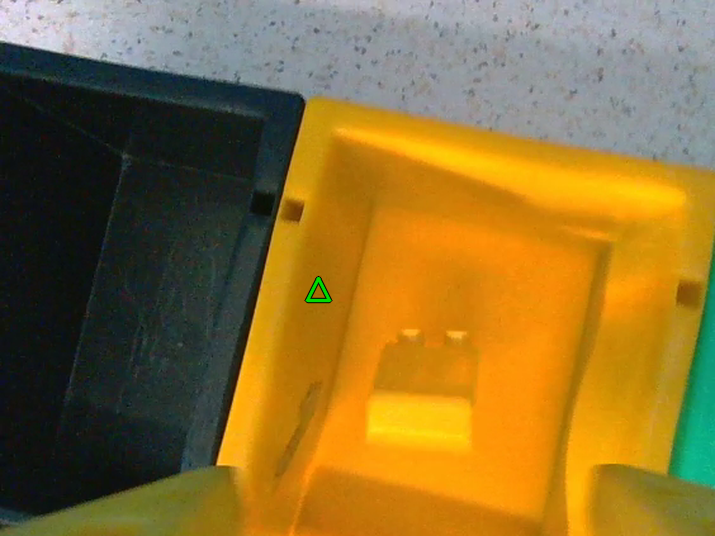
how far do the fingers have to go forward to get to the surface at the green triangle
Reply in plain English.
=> To be level with the surface at the green triangle, the gripper must still advance 8.1 cm.
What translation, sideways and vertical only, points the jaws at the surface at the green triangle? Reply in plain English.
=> Centering the claw on the surface at the green triangle means moving it 3.1 cm left and 0.5 cm up.
